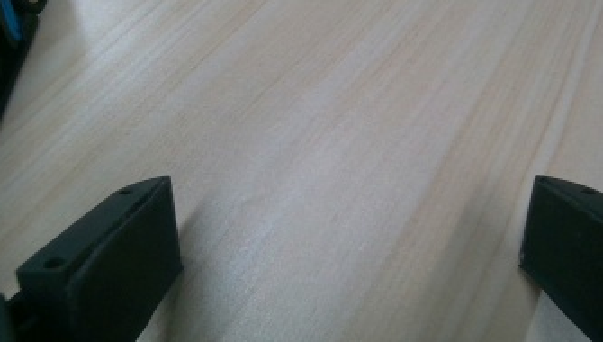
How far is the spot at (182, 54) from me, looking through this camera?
around 13.5cm
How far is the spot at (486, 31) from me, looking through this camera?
around 13.9cm
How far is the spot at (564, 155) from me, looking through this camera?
around 11.5cm
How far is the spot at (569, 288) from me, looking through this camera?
around 7.5cm
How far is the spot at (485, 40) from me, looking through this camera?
around 13.7cm
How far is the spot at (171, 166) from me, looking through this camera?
around 11.5cm
